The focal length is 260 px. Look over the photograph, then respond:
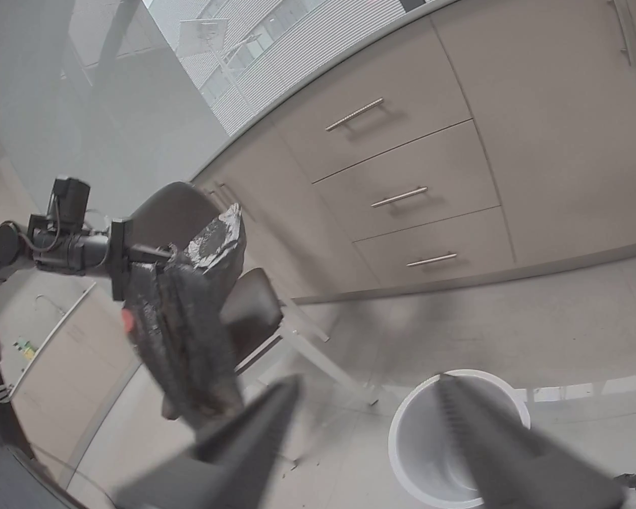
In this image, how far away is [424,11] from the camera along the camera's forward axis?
0.316m

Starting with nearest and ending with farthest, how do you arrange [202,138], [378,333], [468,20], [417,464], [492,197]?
1. [468,20]
2. [417,464]
3. [492,197]
4. [378,333]
5. [202,138]

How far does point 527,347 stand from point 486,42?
70.9 cm

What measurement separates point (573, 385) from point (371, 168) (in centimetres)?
71.7

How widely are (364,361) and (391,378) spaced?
0.134 meters

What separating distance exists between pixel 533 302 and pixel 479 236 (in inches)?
11.05

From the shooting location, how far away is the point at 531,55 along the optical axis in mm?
279

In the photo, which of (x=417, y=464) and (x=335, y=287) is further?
(x=335, y=287)

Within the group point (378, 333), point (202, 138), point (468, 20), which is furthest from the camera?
point (202, 138)

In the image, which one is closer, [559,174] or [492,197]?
[559,174]

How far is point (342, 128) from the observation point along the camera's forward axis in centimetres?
56.2

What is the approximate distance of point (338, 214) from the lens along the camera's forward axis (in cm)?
75.2

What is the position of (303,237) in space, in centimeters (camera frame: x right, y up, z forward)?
(-5.1, 5.9, 89.3)

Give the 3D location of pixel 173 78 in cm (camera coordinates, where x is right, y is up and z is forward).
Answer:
(-82.3, 92.9, 117.7)

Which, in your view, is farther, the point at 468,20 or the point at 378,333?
the point at 378,333

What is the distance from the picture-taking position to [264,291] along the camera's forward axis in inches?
25.62

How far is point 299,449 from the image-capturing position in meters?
0.733

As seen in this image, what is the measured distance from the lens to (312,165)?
0.671 meters

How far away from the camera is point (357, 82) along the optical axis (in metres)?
0.471

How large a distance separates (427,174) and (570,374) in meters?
0.596

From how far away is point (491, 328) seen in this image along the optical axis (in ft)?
2.081

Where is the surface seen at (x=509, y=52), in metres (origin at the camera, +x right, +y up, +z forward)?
(0.319, 0.354, 0.297)

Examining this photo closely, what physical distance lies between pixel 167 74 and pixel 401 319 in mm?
1666
